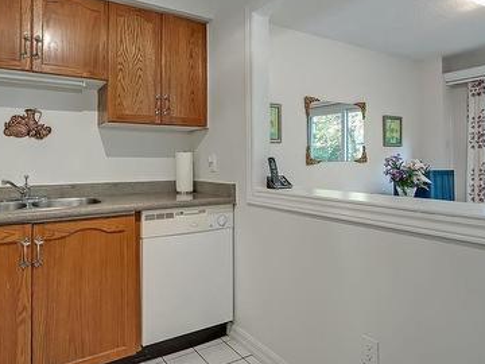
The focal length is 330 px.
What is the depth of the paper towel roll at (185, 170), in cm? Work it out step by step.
Endpoints: (184, 151), (184, 194)
Physical size: about 30.6 cm
Size in the image = 194 - 151 = 43 px
Distance = focal length * physical size / size in the image = 330 * 30.6 / 43 = 234.8 cm
